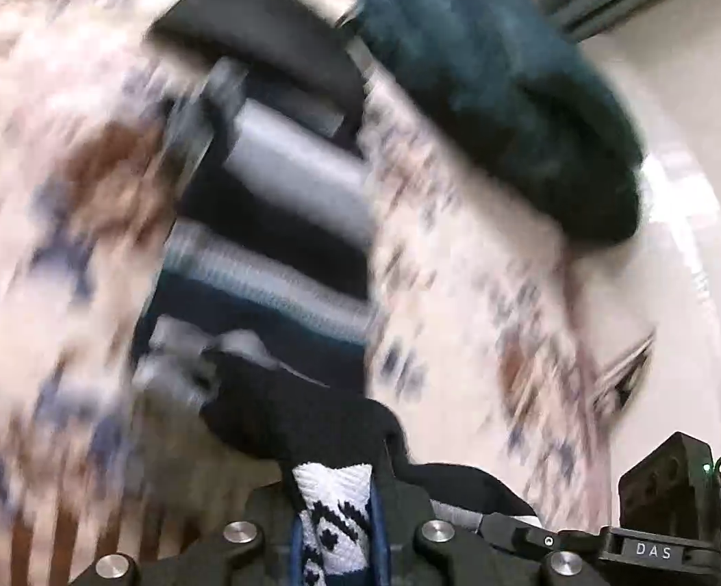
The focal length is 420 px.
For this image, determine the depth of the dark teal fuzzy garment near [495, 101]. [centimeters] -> About 64.1 cm
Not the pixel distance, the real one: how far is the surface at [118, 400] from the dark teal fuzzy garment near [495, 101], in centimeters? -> About 69.1 cm
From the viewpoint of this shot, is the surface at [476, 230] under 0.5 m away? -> No
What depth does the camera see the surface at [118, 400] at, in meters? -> About 0.235 m
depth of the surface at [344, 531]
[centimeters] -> About 7.9 cm
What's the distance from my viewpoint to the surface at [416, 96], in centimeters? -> About 68.6 cm
